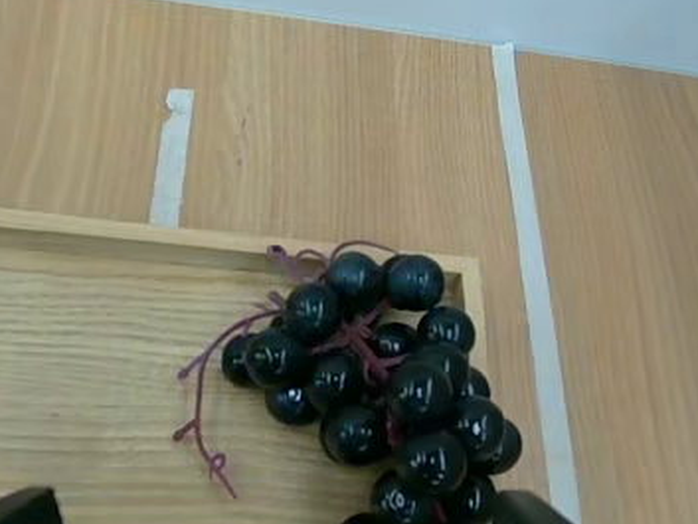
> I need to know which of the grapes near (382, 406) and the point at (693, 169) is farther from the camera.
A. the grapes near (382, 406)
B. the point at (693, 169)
B.
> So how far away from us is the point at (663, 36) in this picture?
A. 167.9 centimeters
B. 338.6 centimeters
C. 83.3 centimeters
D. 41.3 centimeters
D.
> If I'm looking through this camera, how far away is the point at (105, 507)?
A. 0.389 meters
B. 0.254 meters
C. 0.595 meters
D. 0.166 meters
B.
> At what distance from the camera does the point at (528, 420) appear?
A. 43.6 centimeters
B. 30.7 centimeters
B.
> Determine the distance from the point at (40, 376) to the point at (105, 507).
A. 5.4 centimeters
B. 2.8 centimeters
A.
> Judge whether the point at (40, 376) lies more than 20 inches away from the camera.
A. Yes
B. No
B.
